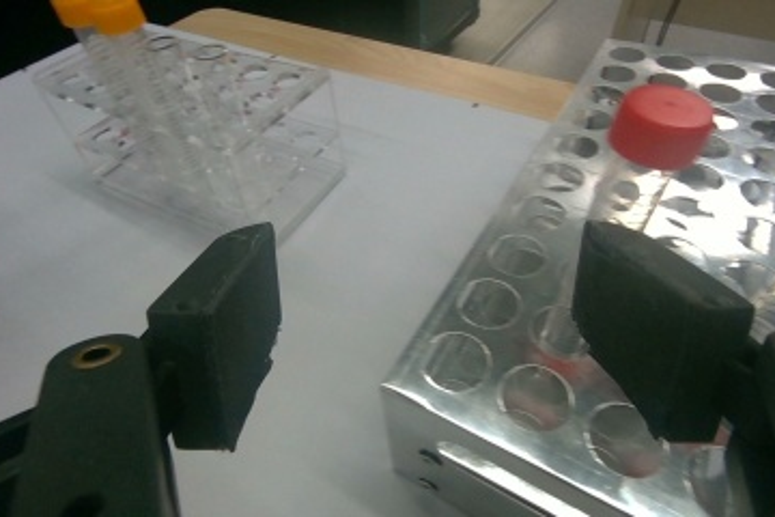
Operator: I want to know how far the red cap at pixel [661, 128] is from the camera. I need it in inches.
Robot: 4.1 inches
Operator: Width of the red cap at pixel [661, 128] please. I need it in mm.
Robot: 20 millimetres
